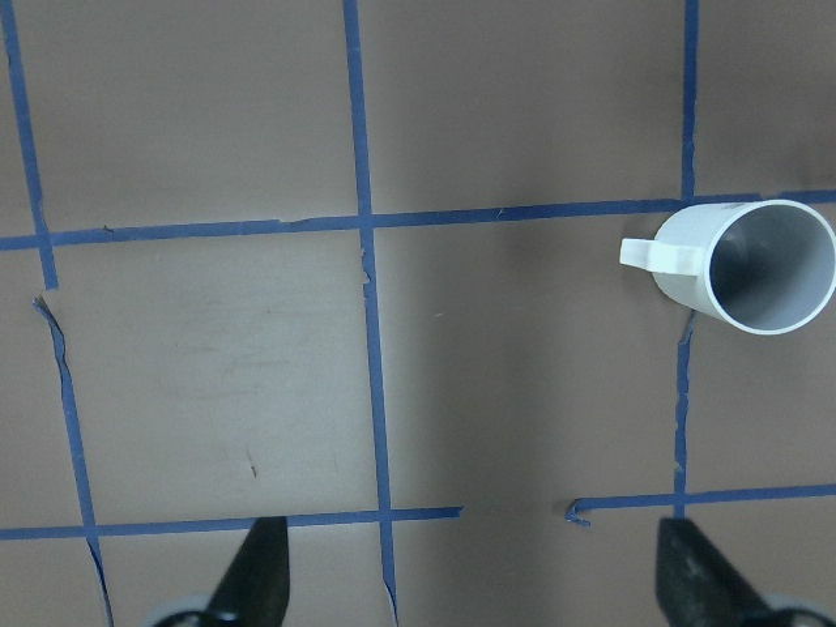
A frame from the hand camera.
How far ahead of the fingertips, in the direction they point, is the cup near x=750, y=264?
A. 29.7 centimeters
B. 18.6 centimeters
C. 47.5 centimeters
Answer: A
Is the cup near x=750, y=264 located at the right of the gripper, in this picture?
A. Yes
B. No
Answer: A
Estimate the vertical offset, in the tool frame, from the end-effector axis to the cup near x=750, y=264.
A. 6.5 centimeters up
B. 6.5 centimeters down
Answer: A
